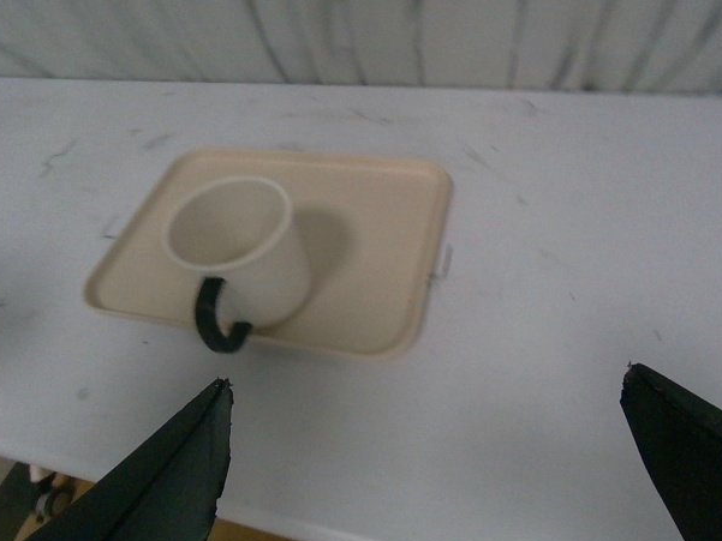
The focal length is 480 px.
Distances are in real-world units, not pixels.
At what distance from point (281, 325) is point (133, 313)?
0.138 meters

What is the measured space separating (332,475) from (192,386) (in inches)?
5.14

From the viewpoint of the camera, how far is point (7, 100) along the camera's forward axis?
70.4 centimetres

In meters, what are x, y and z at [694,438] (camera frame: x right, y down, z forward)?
(0.056, 0.028, 0.078)

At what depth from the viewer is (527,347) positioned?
1.165 ft

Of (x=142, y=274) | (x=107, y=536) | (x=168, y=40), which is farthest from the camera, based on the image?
(x=168, y=40)

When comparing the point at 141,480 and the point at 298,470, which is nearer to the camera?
the point at 141,480

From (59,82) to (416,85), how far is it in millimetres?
534

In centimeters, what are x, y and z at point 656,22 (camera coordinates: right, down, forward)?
(27.6, -23.3, 44.0)

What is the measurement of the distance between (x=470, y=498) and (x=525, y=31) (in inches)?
17.19

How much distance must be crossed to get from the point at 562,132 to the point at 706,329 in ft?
0.814

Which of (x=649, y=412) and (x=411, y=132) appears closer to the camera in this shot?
(x=649, y=412)

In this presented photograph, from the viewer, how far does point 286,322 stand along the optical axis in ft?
1.276

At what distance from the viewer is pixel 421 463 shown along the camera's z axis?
0.312 metres

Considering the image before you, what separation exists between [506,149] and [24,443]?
0.499 m

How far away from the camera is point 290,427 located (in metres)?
0.338

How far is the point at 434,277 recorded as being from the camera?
0.404m

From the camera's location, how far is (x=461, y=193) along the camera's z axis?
464mm

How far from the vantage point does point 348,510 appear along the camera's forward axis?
0.986 ft

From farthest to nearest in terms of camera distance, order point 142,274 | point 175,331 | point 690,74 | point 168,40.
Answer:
1. point 168,40
2. point 690,74
3. point 142,274
4. point 175,331

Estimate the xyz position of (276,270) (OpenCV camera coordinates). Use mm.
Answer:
(-61, 0, 350)

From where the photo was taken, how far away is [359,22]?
511mm

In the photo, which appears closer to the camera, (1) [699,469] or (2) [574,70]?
(1) [699,469]
